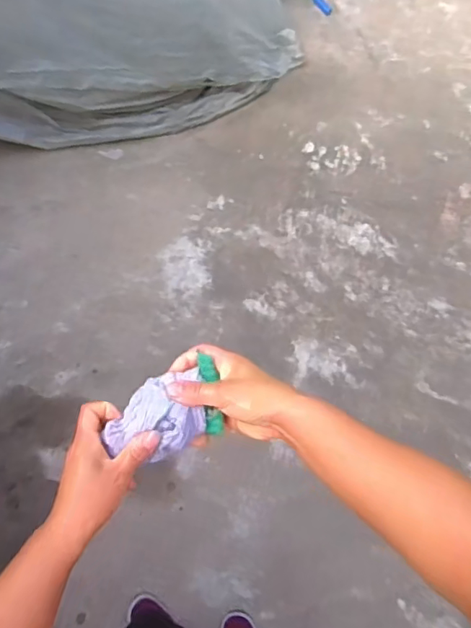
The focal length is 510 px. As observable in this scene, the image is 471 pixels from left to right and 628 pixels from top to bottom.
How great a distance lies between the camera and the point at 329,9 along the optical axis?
201.6 centimetres

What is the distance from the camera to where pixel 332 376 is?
155.9cm

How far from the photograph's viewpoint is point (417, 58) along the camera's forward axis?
2062 mm

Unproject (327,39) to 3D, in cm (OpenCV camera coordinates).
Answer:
(36.6, -110.7, 204.6)

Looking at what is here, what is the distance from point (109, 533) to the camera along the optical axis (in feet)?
4.466

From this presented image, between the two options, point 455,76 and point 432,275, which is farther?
point 455,76

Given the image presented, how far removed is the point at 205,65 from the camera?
176.9 centimetres

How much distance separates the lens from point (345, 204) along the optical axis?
5.866ft

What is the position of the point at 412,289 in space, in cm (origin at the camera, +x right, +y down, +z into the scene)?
(56.6, -8.0, 167.1)

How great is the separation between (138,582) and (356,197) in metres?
1.379

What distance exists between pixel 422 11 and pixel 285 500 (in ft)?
6.681

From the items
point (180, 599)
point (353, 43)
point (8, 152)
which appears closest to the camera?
point (180, 599)

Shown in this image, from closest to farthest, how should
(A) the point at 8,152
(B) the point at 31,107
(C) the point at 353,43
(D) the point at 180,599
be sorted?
(D) the point at 180,599
(B) the point at 31,107
(A) the point at 8,152
(C) the point at 353,43

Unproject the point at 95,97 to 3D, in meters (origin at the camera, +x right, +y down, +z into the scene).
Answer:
(-0.491, -0.759, 1.730)

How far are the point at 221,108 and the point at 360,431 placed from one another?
1743 mm

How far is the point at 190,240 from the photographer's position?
1.717 m

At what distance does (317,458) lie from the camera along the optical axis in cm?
45.2

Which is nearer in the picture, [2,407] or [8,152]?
[2,407]

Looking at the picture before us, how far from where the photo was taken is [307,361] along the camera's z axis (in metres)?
1.574

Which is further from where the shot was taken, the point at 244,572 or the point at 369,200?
the point at 369,200

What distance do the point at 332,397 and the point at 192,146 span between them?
1.045m

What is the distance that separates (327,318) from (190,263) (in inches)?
18.90

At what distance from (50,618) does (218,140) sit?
175.3cm
